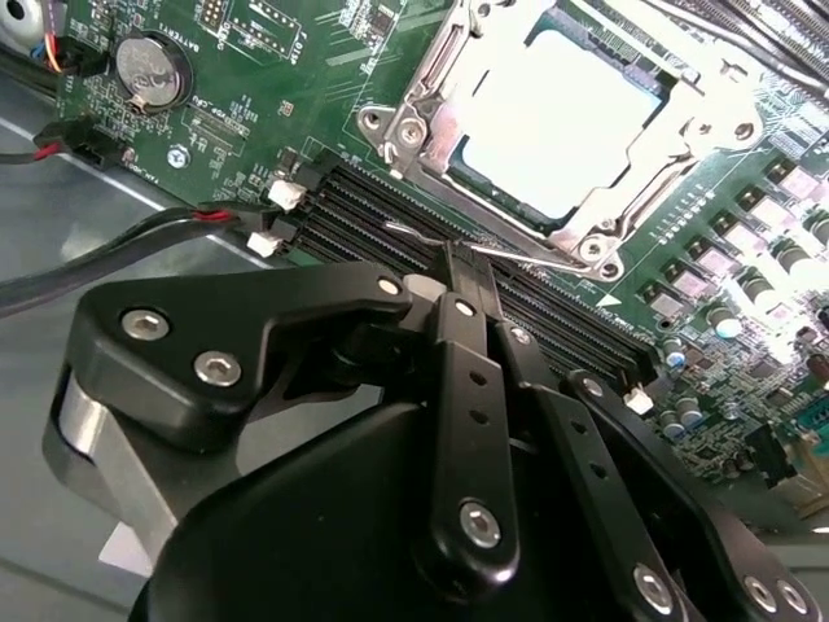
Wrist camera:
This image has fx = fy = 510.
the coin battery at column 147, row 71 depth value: 15.6 centimetres
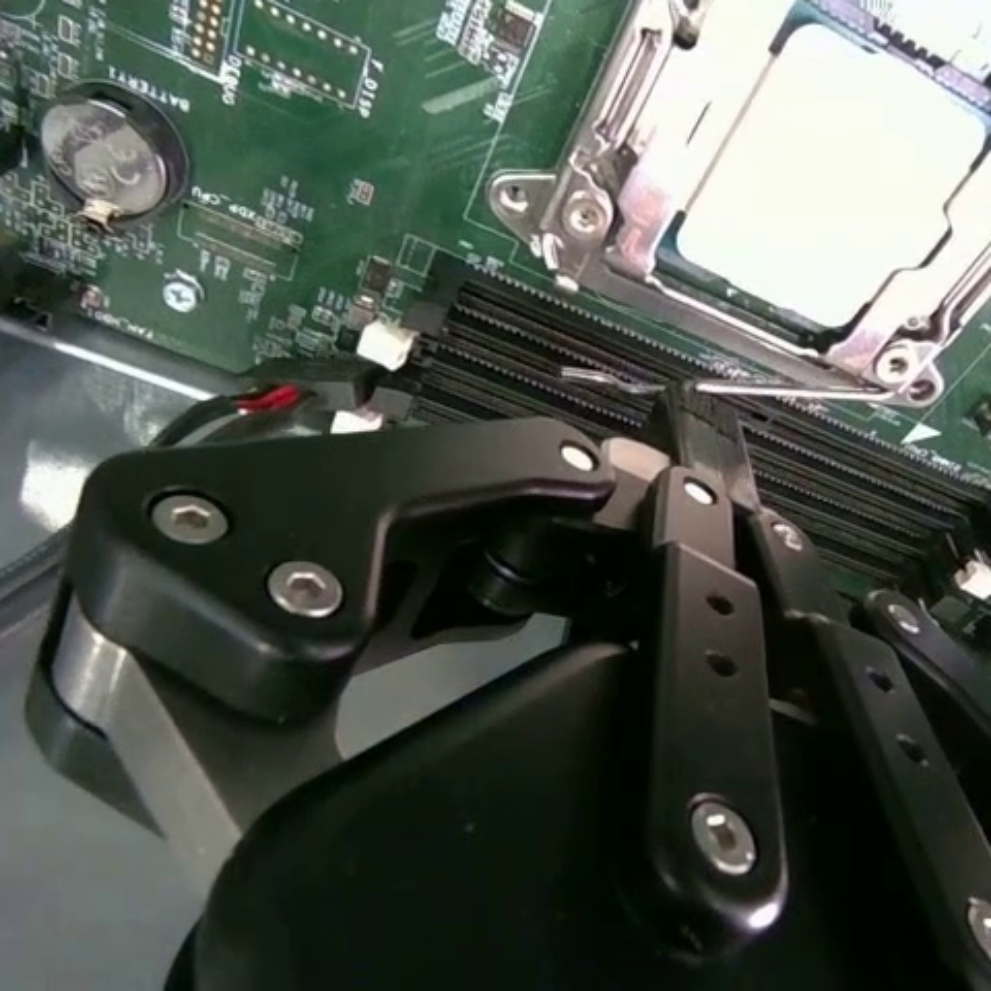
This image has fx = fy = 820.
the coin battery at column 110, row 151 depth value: 13.8 centimetres
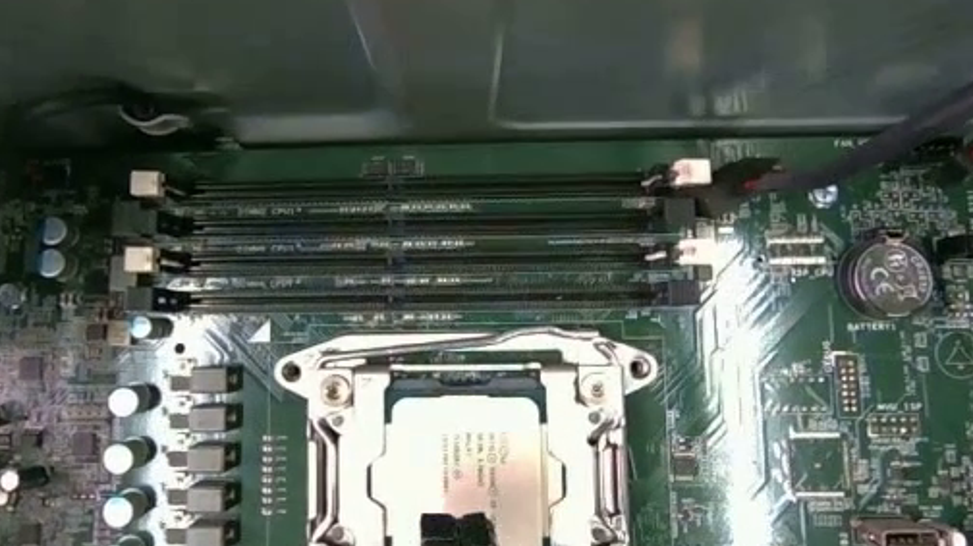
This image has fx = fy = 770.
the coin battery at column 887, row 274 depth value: 20.0 centimetres
